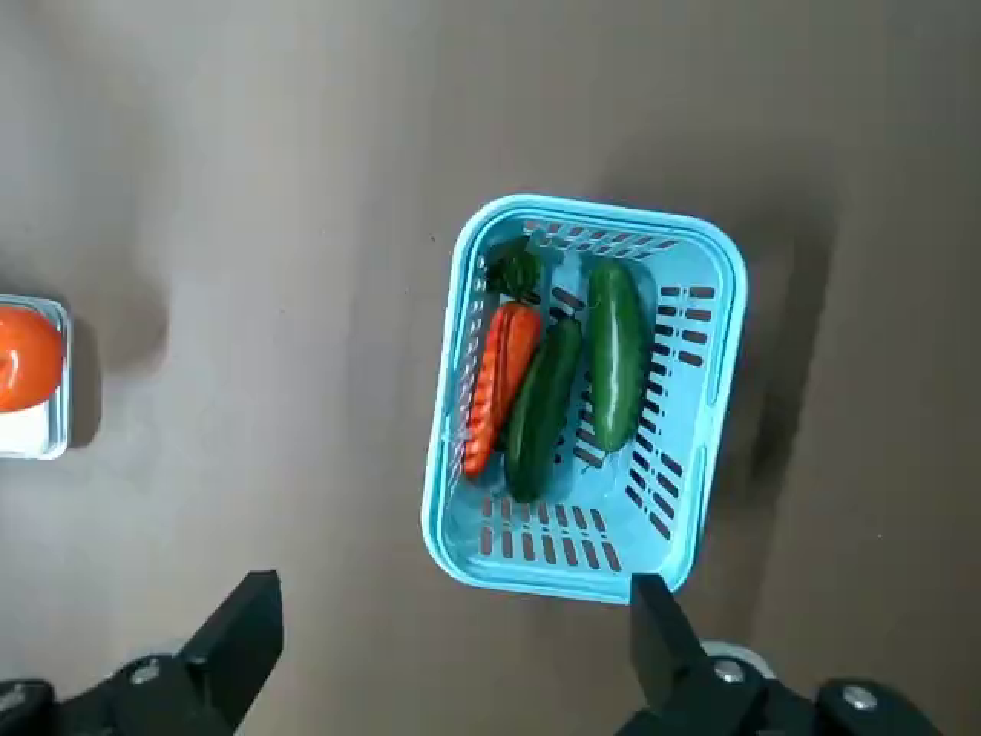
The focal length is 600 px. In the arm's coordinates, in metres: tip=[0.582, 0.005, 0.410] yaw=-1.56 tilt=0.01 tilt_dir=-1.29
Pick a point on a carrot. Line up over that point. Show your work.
Carrot: pixel (515, 325)
Going straight down, the gripper lands at: (481, 384)
Offset right in the picture ≈ 0.030 m
Offset up in the picture ≈ 0.052 m
Picture right, in the arm's axes = (cos(yaw), sin(yaw)) = (cos(-1.56), sin(-1.56)) = (0.011, -1.000)
Picture up, in the arm's axes = (-sin(yaw), cos(yaw)) = (1.000, 0.011)
Move = offset right × picture right + offset up × picture up = 0.030 × (0.011, -1.000) + 0.052 × (1.000, 0.011) = (0.052, -0.029) m
Target = tip + move = (0.582, 0.005) + (0.052, -0.029) = (0.634, -0.024) m
Distance to move = √(0.052² + (-0.029)²) = 0.060 m
Lined up before the move (within 0.02 m)? 0.060 ≥ 0.02, so no
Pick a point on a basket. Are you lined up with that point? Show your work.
Basket: pixel (618, 514)
Going straight down, the gripper lands at: (481, 384)
Offset right in the picture ≈ 0.122 m
Offset up in the picture ≈ -0.118 m
Picture right, in the arm's axes = (cos(yaw), sin(yaw)) = (cos(-1.56), sin(-1.56)) = (0.011, -1.000)
Picture up, in the arm's axes = (-sin(yaw), cos(yaw)) = (1.000, 0.011)
Move = offset right × picture right + offset up × picture up = 0.122 × (0.011, -1.000) + (-0.118) × (1.000, 0.011) = (-0.117, -0.123) m
Target = tip + move = (0.582, 0.005) + (-0.117, -0.123) = (0.465, -0.118) m
Distance to move = √((-0.117)² + (-0.123)²) = 0.170 m
Lined up (within 0.02 m)? 0.170 ≥ 0.02, so no
